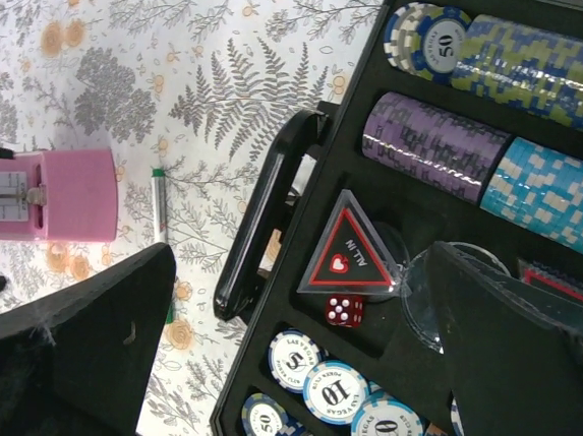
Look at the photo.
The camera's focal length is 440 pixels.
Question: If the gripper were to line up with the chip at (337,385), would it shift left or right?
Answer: Right, that's it.

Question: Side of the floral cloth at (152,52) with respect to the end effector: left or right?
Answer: Confirmed: left.

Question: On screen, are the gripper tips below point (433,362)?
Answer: No.

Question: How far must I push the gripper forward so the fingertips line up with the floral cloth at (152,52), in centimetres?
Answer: 28.6 centimetres ahead.

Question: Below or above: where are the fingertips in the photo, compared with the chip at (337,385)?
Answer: The fingertips appear above the chip at (337,385) in the photo.

